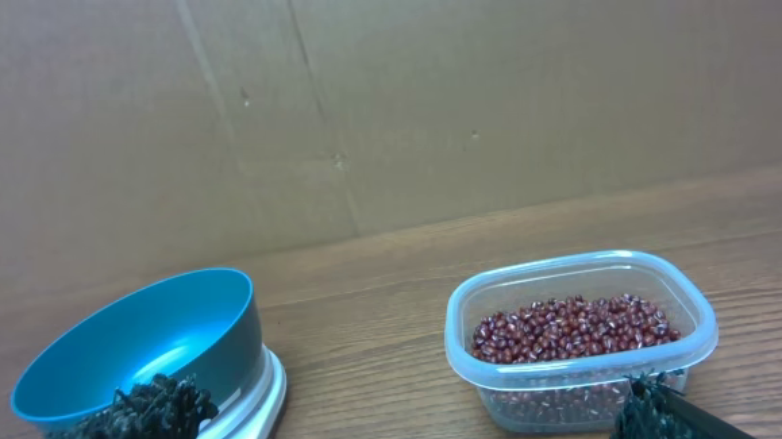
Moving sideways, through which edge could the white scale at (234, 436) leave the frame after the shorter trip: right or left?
left
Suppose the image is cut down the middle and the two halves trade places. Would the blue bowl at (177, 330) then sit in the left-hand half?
no
